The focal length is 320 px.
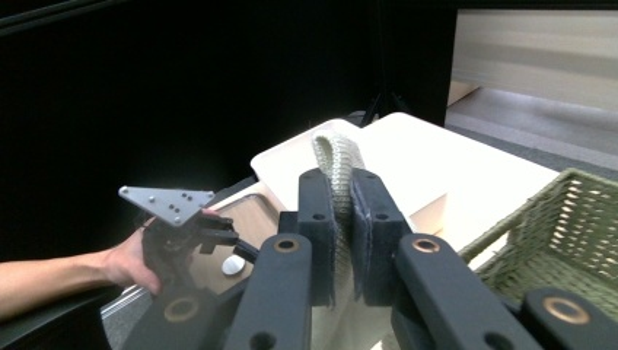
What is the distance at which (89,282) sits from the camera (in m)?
0.41

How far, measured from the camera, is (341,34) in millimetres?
1427

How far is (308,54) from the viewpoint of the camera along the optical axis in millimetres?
1387

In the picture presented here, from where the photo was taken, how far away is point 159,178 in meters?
1.28

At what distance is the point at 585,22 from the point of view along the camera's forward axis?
117.5 cm

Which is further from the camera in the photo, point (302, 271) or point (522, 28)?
point (522, 28)

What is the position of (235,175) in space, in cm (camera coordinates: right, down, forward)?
(-33.3, 0.4, 146.2)

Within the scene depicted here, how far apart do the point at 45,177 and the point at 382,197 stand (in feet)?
4.40

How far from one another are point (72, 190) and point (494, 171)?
1.31 meters

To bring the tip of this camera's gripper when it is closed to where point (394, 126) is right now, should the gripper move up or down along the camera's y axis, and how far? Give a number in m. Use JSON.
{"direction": "up", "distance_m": 0.116}

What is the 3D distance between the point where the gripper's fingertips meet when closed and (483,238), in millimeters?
234

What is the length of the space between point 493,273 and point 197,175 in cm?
123.1

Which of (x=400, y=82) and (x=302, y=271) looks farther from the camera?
(x=400, y=82)

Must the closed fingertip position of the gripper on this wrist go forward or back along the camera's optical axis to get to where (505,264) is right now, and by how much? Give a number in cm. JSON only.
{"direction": "forward", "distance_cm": 22.5}

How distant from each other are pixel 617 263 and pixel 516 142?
1.45 meters

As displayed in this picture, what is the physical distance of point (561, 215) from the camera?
1.161ft

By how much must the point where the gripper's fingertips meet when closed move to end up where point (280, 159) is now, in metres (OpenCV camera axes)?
(-0.060, -0.037, 0.483)

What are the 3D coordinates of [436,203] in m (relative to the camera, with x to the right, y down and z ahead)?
(0.163, 0.036, 0.399)

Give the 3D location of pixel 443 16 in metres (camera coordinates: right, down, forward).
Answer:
(0.519, -0.602, 1.196)

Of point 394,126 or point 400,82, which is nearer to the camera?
point 394,126

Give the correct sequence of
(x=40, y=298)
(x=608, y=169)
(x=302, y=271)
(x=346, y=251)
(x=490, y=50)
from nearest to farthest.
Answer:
1. (x=302, y=271)
2. (x=346, y=251)
3. (x=40, y=298)
4. (x=608, y=169)
5. (x=490, y=50)

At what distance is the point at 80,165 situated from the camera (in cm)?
111.0

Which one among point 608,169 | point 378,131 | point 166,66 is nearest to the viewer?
point 378,131

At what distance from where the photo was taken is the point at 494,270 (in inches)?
12.91

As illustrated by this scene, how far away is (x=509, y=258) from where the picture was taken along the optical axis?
335 millimetres

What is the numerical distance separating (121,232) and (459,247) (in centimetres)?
131.2

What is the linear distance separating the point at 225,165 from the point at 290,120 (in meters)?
0.37
